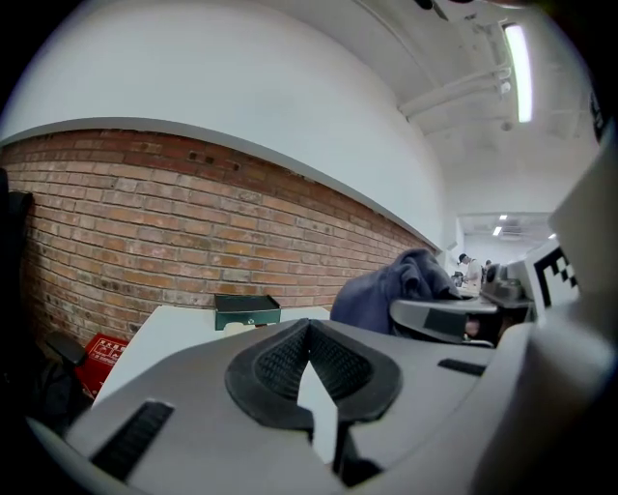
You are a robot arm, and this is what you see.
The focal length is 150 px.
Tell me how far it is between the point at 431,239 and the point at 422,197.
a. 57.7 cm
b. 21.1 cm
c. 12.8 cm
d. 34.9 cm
a. 57.7 cm
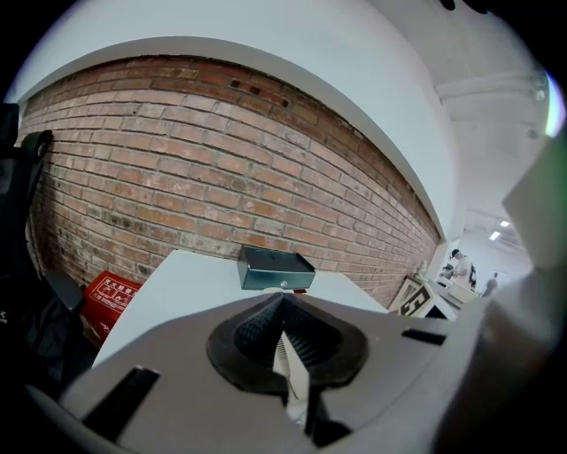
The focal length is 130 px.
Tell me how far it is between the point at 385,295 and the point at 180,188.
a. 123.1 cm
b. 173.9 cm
b. 173.9 cm
